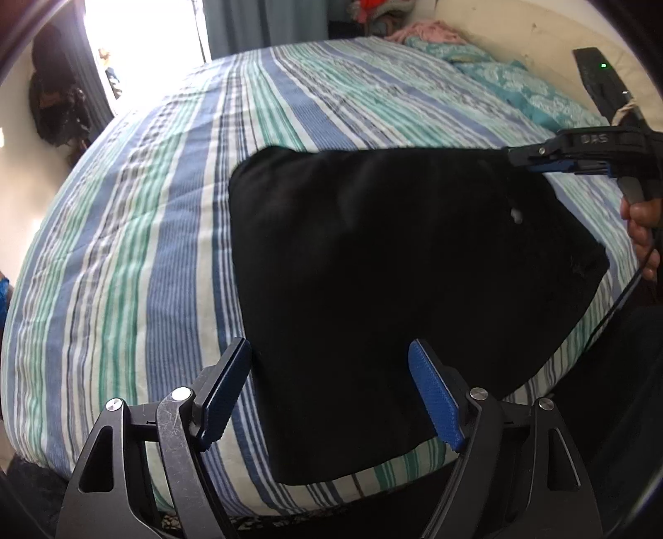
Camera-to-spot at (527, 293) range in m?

about 0.142 m

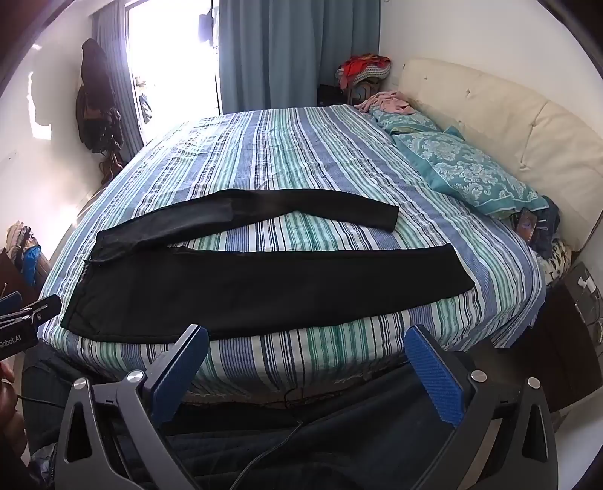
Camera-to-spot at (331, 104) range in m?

about 2.072 m

